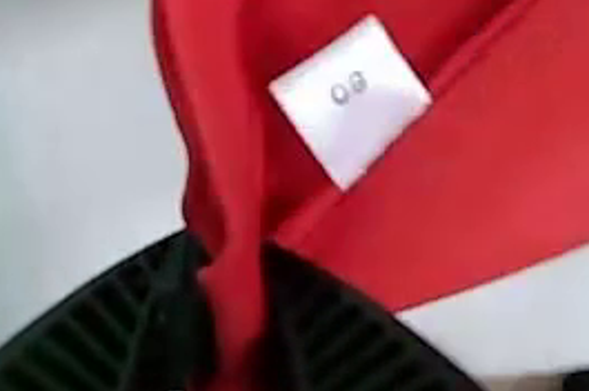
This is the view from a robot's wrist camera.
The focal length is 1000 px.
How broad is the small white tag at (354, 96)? Approx. 0.9 inches
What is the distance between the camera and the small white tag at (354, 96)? Approx. 6.5 inches
